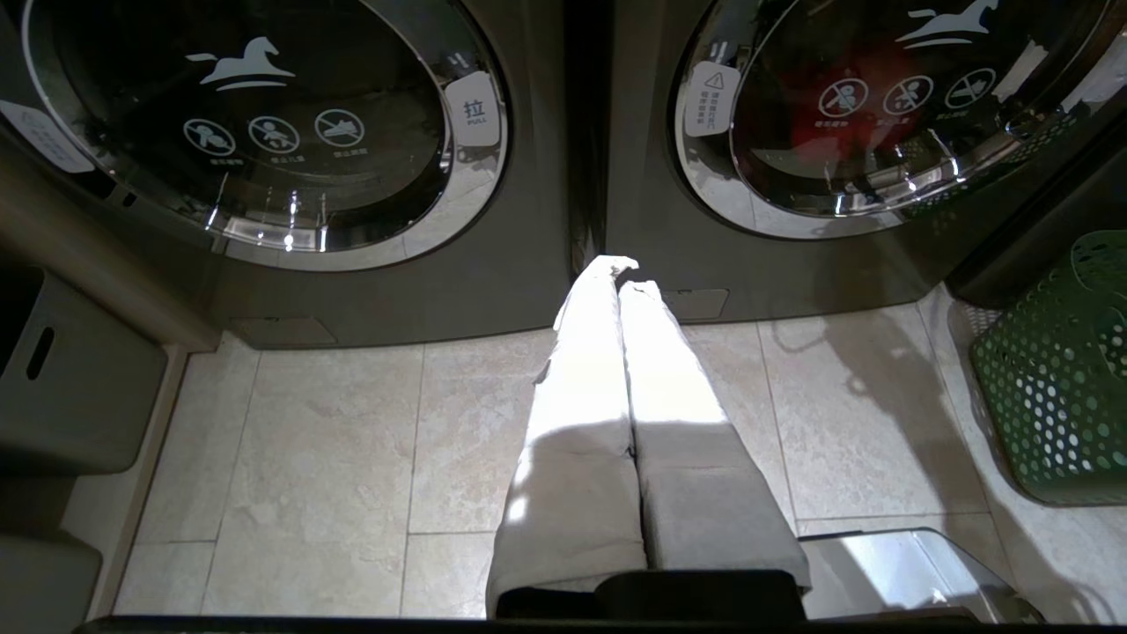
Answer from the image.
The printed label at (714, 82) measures 5.6 cm across.
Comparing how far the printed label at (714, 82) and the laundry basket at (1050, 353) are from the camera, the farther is the laundry basket.
